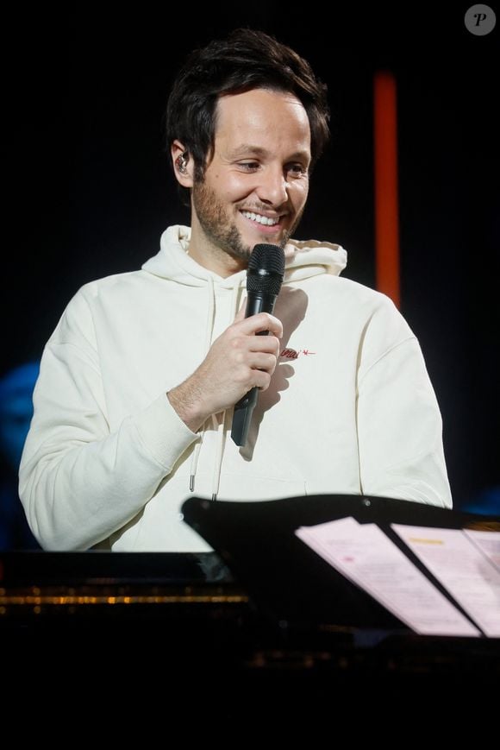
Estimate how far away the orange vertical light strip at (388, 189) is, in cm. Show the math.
Endpoints: (383, 72), (388, 296)
Real size ≈ 33.5 cm
Size in pixels = √((388 − 383)² + (296 − 72)²) = 224 px
Focal length ≈ 4140 px
Distance from the camera = focal length × real size ÷ size in pixels = 4140 × 33.5 ÷ 224 = 619.2 cm
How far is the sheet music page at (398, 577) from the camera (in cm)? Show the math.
Endpoints: (296, 532), (479, 634)
Real size ≈ 25.5 cm
Size in pixels = √((479 − 296)² + (634 − 532)²) = 210 px
Distance from the camera = focal length × real size ÷ size in pixels = 4140 × 25.5 ÷ 210 = 502.7 cm
